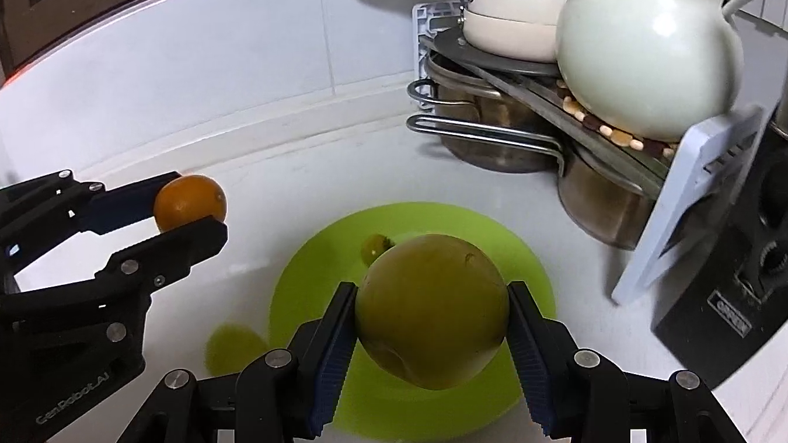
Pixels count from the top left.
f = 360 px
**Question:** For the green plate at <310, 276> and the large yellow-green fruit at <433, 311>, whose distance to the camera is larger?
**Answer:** The green plate is more distant.

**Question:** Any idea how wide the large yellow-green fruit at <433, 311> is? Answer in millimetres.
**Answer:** roughly 45 mm

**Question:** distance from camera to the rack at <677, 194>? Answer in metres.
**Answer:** Looks like 0.18 m.

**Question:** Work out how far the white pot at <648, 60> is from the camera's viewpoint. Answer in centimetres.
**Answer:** About 18 cm from the camera.

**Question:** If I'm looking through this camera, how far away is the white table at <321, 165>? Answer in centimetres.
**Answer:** I'd say 44 cm.

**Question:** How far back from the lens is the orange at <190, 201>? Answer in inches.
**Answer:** Around 5 in.

